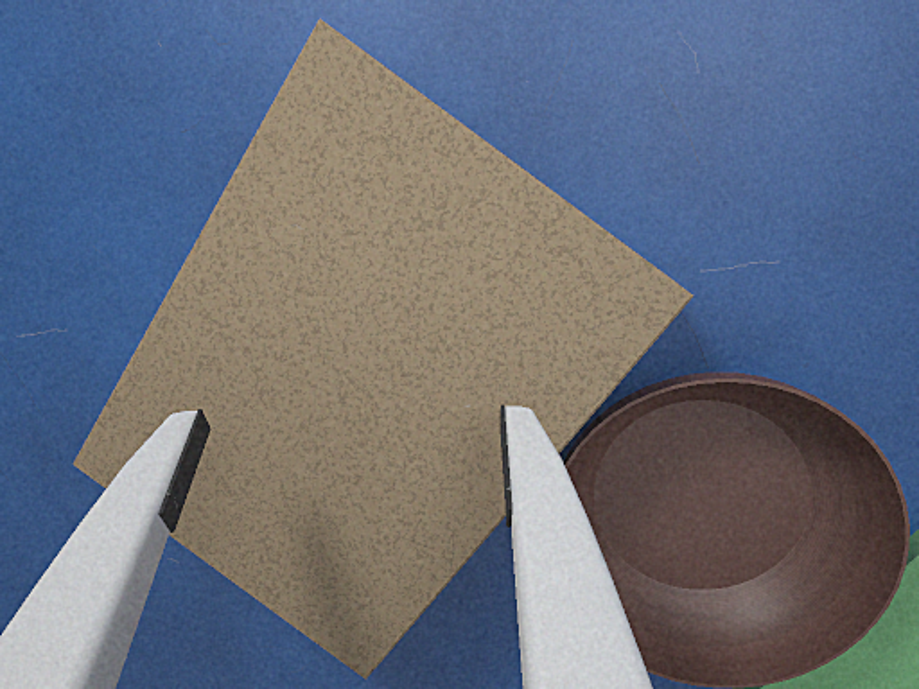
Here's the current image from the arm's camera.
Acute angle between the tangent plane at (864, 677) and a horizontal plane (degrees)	0
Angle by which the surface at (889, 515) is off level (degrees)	81
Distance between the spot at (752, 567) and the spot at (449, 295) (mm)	142
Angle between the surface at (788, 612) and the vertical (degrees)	35
